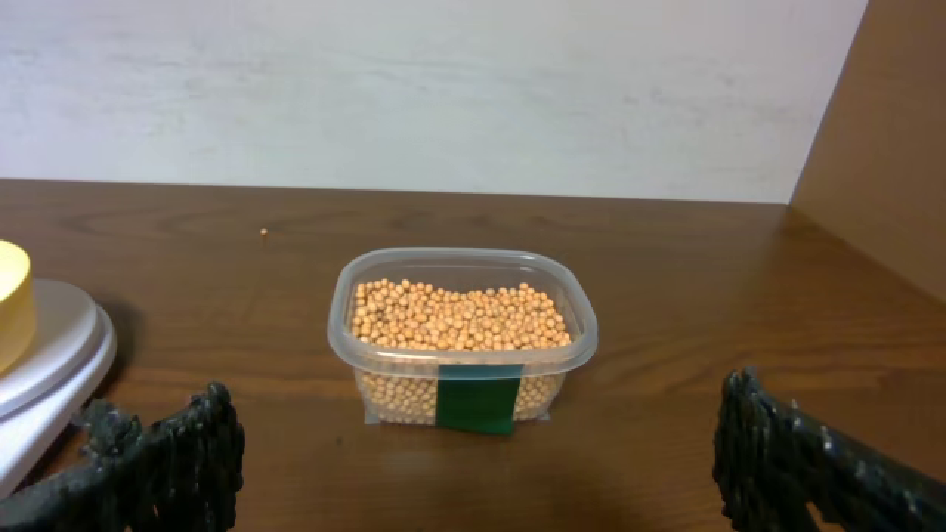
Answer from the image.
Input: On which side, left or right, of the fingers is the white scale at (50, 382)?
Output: left
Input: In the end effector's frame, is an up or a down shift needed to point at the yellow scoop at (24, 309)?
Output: down
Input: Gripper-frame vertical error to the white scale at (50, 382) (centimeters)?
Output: 10.0 centimeters down
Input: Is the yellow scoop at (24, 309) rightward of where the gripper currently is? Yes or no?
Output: no
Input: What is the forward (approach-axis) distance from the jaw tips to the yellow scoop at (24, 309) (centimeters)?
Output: around 15.6 centimeters
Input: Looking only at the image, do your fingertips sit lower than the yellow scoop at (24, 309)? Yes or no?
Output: yes
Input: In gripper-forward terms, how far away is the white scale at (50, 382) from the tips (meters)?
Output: around 0.141 meters
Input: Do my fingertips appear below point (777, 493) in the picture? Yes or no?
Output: no
